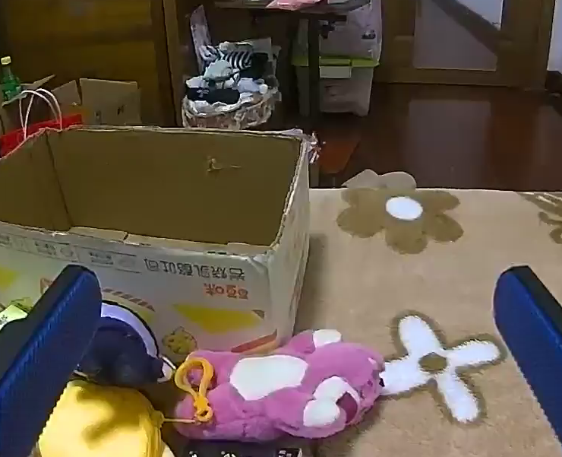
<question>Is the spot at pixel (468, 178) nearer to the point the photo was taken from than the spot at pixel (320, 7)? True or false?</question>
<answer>False</answer>
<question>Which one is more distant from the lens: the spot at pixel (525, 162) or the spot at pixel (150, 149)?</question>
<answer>The spot at pixel (525, 162)</answer>
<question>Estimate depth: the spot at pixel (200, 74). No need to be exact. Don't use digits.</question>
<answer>One hundred forty-five centimetres</answer>
